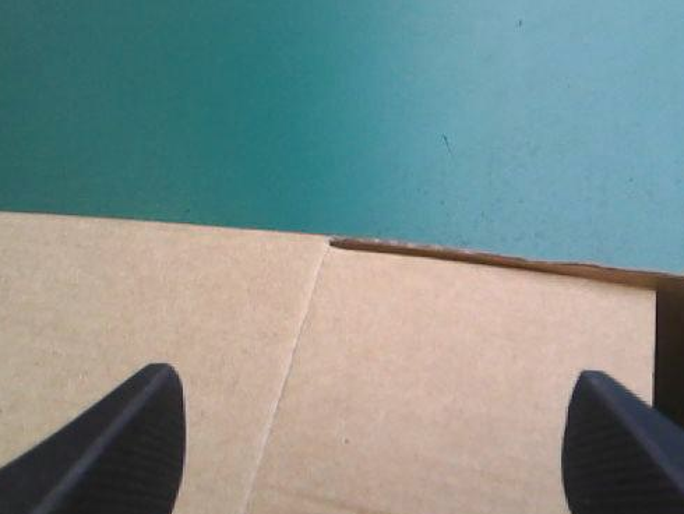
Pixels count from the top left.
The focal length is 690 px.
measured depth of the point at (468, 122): 16.0 inches
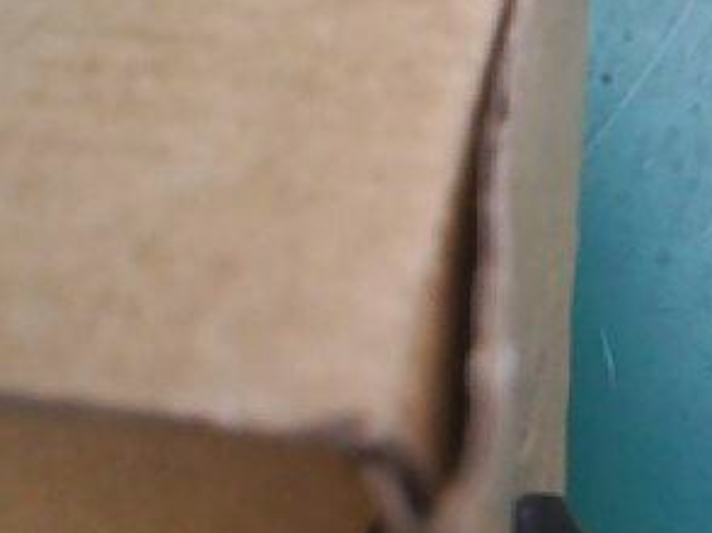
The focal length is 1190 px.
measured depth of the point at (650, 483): 8.9 inches
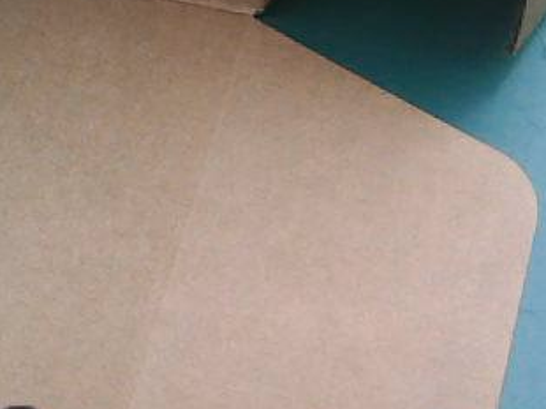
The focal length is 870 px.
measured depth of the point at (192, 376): 9.8 inches
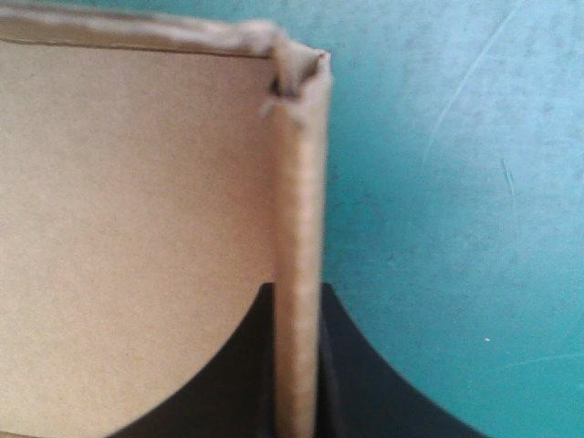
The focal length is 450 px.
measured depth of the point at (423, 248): 6.2 inches
